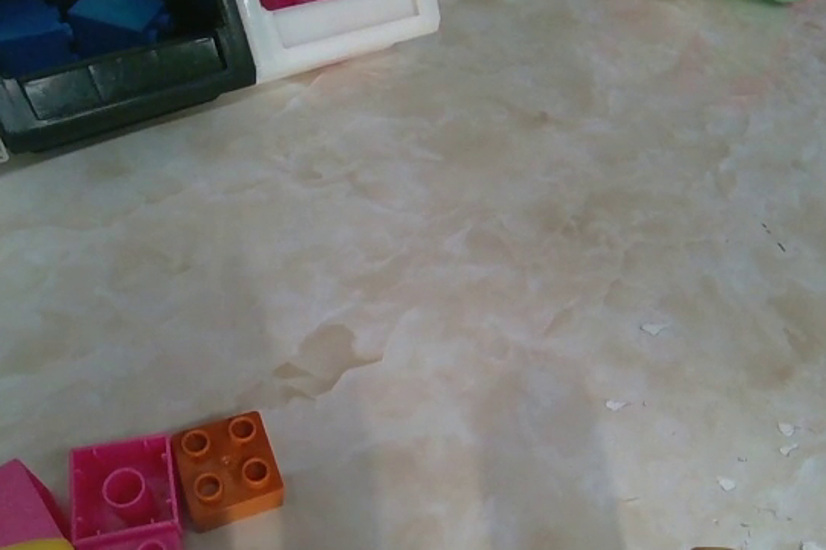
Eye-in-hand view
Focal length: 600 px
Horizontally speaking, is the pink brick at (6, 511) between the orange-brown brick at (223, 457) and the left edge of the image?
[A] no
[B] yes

[B] yes

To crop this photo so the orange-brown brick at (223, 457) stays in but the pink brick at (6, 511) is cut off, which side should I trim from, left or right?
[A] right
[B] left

[B] left

